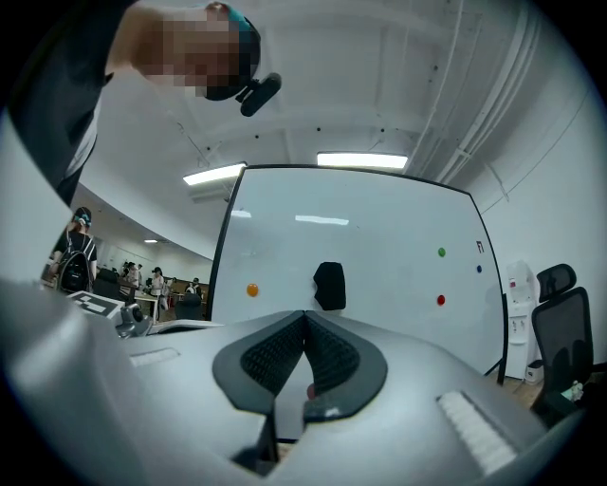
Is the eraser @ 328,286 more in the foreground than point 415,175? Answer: Yes
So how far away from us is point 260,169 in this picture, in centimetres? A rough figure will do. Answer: 52 cm
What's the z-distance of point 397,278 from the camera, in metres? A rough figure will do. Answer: 0.36 m
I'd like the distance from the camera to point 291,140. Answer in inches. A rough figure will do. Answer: 90 in
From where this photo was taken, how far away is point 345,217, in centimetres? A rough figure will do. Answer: 43 cm
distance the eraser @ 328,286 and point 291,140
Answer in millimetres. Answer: 2741 mm
